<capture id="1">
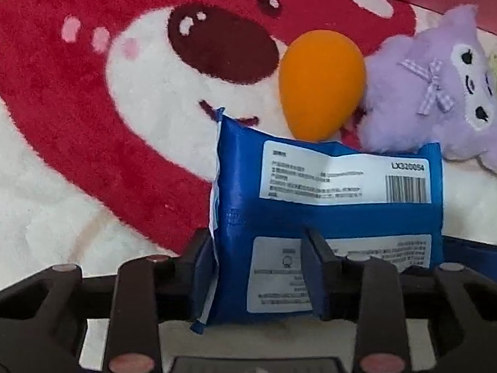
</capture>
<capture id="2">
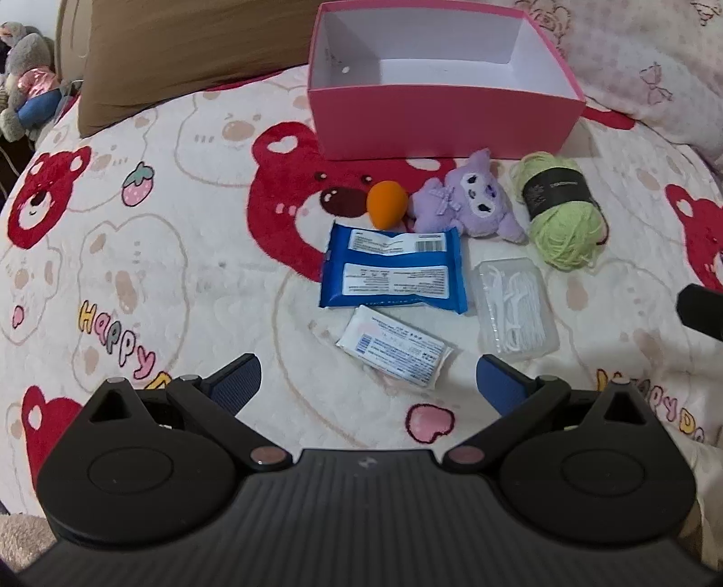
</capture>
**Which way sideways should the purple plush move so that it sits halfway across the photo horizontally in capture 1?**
Left

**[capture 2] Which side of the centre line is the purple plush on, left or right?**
Right

